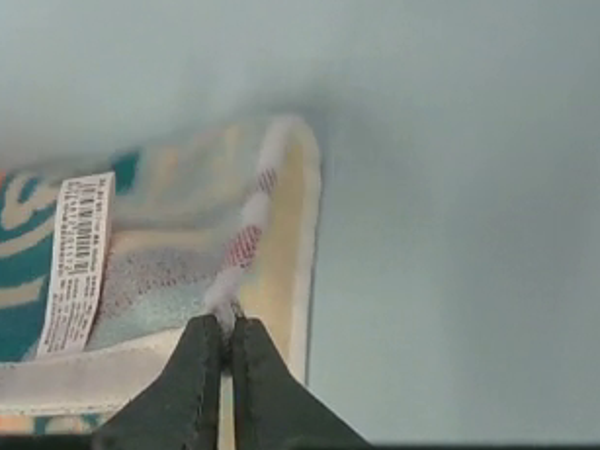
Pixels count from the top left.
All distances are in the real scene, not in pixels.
The segment joining the spot at pixel x=567, y=359 and the spot at pixel x=395, y=282 has a length of 5.6 centimeters.
From the viewpoint of this photo, the spot at pixel x=188, y=14 is 28.4 centimeters away.
Ranking the spot at pixel x=395, y=282 and the spot at pixel x=90, y=83 by depth, the farther comes out as the spot at pixel x=90, y=83.
Measured point to point, the spot at pixel x=163, y=69 and the spot at pixel x=206, y=36 are 2.3 centimeters apart.
Of the spot at pixel x=567, y=359 and the spot at pixel x=163, y=69, the camera is closer to the spot at pixel x=567, y=359.
Out of the spot at pixel x=206, y=36 and the spot at pixel x=452, y=243, closest to the camera is the spot at pixel x=452, y=243.
